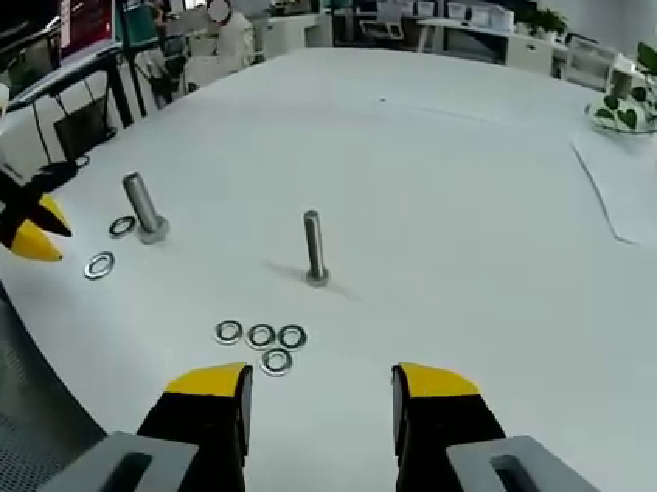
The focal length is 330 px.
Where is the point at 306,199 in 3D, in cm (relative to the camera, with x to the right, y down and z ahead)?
(-2.1, -4.6, 32.2)

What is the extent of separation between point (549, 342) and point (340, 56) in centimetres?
96.1

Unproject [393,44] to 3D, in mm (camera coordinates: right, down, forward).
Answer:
(1031, -3010, 4202)

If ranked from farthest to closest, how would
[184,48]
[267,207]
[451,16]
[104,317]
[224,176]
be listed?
1. [451,16]
2. [184,48]
3. [224,176]
4. [267,207]
5. [104,317]

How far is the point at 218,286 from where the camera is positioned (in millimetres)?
244

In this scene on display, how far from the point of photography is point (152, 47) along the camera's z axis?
1615 mm

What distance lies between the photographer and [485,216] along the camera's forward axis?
0.286 metres

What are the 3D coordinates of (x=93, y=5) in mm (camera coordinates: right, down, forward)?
(-536, -548, 451)

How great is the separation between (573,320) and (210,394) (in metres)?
0.245

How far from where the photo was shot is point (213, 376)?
0.094 metres

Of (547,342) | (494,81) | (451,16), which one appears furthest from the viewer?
(451,16)

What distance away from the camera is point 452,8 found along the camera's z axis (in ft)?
12.006

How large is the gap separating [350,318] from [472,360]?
87 millimetres

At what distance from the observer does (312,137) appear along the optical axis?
0.432 meters

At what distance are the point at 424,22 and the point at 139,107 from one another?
2.515 m

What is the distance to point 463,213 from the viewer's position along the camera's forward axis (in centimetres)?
29.3

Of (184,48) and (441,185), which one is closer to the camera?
(441,185)

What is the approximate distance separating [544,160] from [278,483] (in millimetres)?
455

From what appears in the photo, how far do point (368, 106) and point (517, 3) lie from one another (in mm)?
4961

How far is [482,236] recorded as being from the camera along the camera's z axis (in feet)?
0.875

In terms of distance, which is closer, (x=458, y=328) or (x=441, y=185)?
(x=458, y=328)

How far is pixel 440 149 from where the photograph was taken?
1.275 ft
